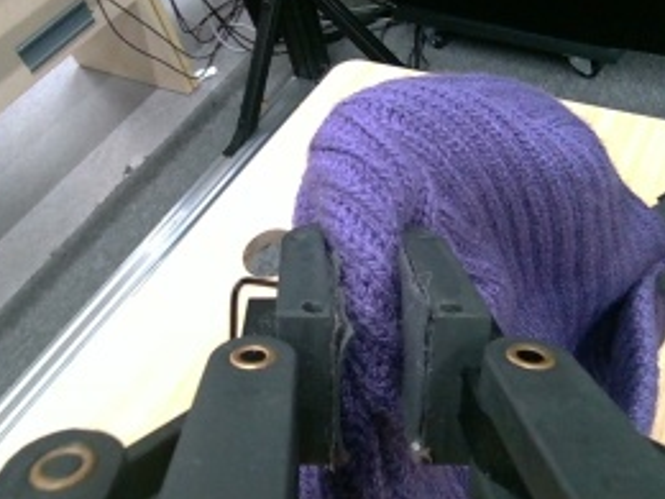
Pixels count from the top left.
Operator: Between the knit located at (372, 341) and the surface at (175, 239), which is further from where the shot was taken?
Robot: The surface at (175, 239)
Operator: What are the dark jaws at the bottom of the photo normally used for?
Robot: They are normally used for gripping and holding objects.
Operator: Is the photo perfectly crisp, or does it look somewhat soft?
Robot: The photo looks somewhat soft and grainy, without crisp fine detail.
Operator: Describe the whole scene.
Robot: A dark two-jawed gripper is positioned around a fold of purple ribbed knit fabric on a light wood surface. Behind it are a grey floor, black legs of a stand and some loose cables. Part of a pale wooden piece of furniture shows at the upper left.
